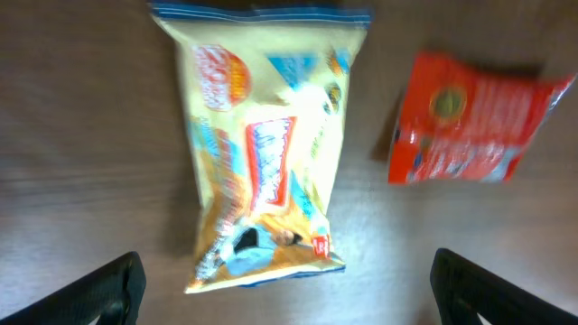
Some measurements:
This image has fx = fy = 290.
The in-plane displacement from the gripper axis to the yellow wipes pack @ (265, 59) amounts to 1.5 cm left and 5.0 cm up.
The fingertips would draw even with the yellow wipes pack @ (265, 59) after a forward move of 12.5 cm.
